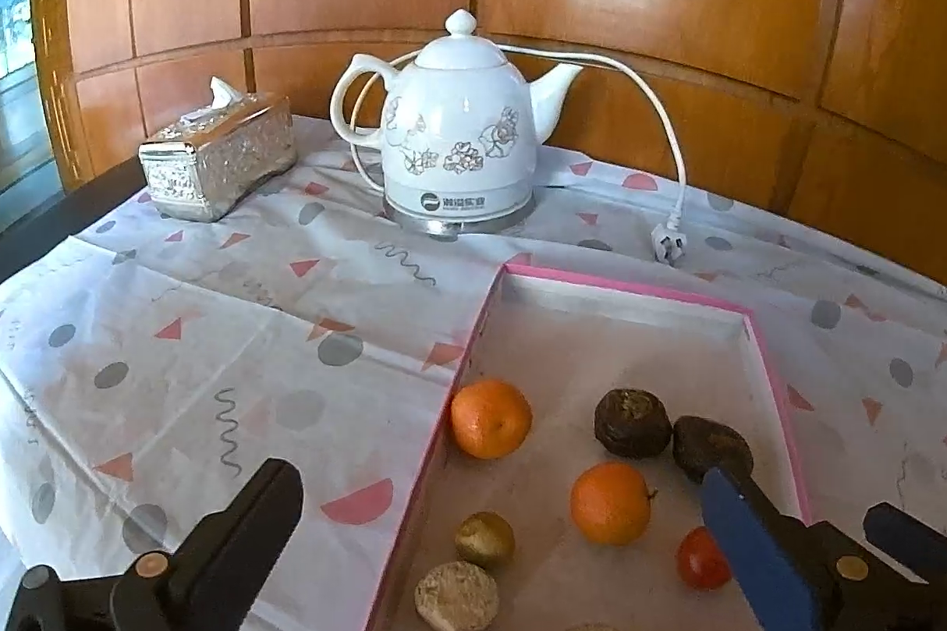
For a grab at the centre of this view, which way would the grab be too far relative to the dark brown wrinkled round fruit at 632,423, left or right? Left
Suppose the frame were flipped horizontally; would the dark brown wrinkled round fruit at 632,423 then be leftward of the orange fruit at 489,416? Yes
